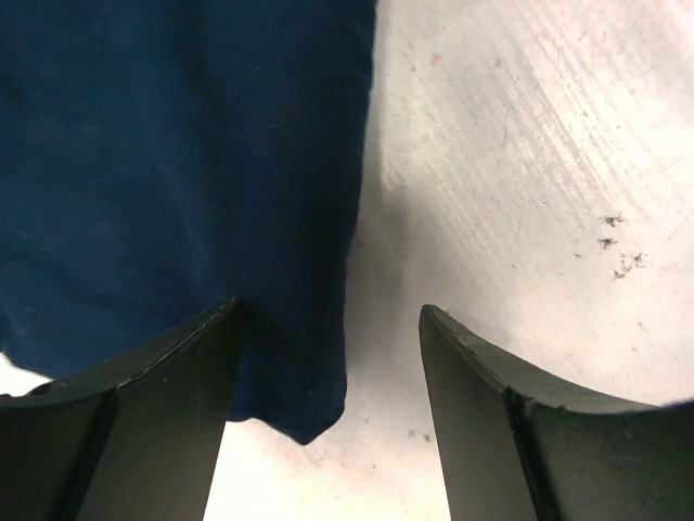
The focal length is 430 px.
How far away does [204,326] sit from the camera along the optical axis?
11.5 cm

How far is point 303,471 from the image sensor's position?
0.634 feet

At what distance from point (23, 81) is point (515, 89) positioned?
182mm

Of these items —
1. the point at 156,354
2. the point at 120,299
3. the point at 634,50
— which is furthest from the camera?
the point at 120,299

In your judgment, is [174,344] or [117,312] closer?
[174,344]

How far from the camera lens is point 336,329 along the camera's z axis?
0.162 metres

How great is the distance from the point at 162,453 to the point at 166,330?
3.77 inches

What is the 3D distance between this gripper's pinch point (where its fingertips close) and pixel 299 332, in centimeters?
1.4

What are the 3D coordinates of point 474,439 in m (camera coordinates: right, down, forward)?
(0.026, 0.035, 0.087)

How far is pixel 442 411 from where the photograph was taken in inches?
4.50

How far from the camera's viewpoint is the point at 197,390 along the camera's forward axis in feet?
0.347

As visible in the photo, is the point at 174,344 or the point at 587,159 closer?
the point at 174,344

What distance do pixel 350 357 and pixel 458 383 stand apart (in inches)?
3.05

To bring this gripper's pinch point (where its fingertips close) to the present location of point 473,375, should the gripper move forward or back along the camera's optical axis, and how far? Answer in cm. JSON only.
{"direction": "back", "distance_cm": 6.2}

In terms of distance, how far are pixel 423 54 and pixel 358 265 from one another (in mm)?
75

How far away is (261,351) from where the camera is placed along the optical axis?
0.518ft

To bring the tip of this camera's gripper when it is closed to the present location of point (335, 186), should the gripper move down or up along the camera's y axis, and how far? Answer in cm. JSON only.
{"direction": "up", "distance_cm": 4.4}

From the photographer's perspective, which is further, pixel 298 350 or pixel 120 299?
pixel 120 299

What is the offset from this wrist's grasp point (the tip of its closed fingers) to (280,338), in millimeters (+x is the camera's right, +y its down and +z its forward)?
(-19, 9, 6)

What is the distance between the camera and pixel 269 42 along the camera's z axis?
0.445 ft

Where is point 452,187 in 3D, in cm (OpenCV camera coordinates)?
(3.7, -2.7, 14.7)

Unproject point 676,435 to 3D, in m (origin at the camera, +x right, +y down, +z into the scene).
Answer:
(0.030, 0.015, 0.038)

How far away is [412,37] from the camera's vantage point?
13.8cm

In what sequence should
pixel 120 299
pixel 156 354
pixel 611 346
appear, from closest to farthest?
1. pixel 156 354
2. pixel 611 346
3. pixel 120 299

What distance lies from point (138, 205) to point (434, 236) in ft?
0.373

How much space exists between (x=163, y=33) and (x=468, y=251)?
0.421ft

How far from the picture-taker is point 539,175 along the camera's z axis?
0.458 ft
